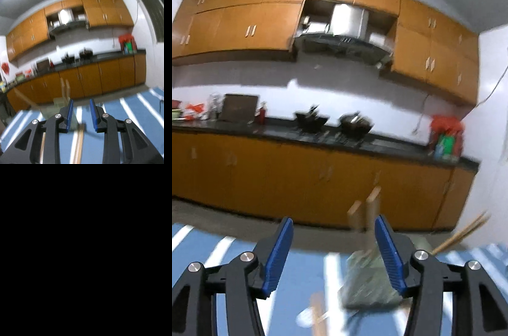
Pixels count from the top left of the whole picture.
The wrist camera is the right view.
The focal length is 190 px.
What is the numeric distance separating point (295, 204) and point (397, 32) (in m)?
1.831

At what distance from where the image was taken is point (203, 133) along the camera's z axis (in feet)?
4.049

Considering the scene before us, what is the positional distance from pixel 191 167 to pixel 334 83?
161.2 cm

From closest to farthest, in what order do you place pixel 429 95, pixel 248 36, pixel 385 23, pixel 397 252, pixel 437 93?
1. pixel 397 252
2. pixel 248 36
3. pixel 385 23
4. pixel 437 93
5. pixel 429 95

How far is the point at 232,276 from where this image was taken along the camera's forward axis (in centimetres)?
6.0

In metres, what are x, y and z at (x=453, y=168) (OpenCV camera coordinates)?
(1.103, 0.004, 1.586)

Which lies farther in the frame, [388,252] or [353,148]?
[353,148]

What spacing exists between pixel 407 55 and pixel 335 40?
2.222 ft

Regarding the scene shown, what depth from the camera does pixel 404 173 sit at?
153.5cm

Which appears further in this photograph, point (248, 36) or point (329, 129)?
point (329, 129)

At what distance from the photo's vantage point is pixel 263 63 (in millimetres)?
1654

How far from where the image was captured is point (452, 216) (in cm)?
174.0

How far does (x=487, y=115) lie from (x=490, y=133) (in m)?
0.206

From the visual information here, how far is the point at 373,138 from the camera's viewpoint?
6.521ft

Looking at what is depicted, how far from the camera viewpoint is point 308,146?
137.9cm

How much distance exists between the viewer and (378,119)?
6.401 ft

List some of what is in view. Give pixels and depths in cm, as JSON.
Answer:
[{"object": "pale green perforated utensil basket", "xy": [370, 282], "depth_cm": 25.8}, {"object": "blue-and-white striped cloth", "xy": [301, 276], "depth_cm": 34.7}]

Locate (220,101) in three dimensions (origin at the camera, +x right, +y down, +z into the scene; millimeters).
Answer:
(-1259, -713, 1605)
